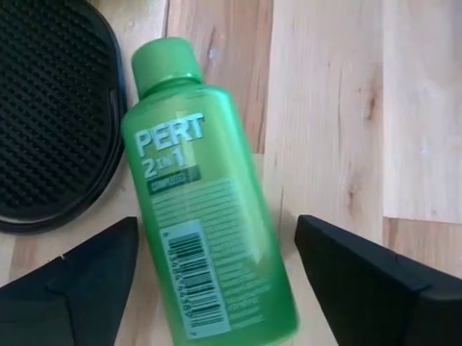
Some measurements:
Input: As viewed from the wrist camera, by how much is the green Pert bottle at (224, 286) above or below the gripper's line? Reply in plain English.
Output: That's 0.003 metres down, gripper frame.
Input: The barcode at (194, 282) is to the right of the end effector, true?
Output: No.
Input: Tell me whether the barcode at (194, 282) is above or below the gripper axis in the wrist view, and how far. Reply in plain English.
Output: Just 0.003 metres down.
